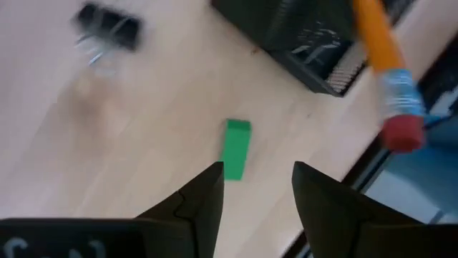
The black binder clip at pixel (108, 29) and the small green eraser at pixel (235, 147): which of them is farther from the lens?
the small green eraser
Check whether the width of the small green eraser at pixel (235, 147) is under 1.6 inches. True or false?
true
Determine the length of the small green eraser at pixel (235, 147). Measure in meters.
0.049 meters
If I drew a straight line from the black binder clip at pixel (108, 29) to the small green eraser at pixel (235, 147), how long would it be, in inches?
4.6 inches
